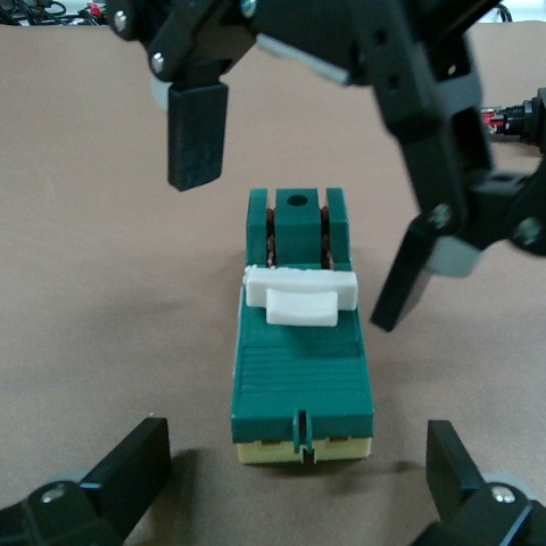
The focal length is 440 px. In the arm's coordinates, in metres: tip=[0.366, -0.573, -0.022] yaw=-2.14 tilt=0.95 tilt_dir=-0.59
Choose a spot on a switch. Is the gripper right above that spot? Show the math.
Switch: at (298, 342)
Spot straight below the gripper: (296, 444)
Gap right in the picture ≈ 0.001 m
Gap up in the picture ≈ 0.015 m
Picture right, in the arm's axes = (cos(yaw), sin(yaw)) = (cos(-2.14), sin(-2.14)) = (-0.539, -0.842)
Picture up, in the arm's axes = (-sin(yaw), cos(yaw)) = (0.842, -0.539)
Move = gap right × picture right + gap up × picture up = 0.001 × (-0.539, -0.842) + 0.015 × (0.842, -0.539) = (0.012, -0.009) m
New position = tip + move = (0.366, -0.573) + (0.012, -0.009) = (0.378, -0.582) m
Distance to move = √(0.012² + (-0.009)²) = 0.015 m
Lined up (within 0.02 m)? 0.015 < 0.02, so yes
